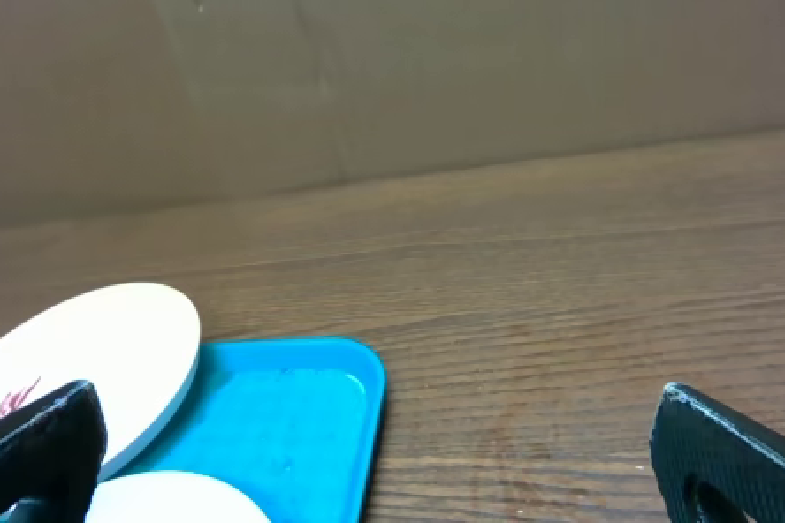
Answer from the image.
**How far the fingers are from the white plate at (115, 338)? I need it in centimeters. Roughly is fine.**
Around 40 centimeters to the white plate at (115, 338).

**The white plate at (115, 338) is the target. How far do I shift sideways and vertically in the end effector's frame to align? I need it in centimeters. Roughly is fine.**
The in-plane displacement from the gripper axis to the white plate at (115, 338) amounts to 20 centimeters to the left and 20 centimeters down.

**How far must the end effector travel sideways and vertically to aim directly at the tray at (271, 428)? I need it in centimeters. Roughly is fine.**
That's 6 centimeters to the left and 19 centimeters down.

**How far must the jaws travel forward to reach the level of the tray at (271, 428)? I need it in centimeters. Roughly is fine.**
Close to 18 centimeters.

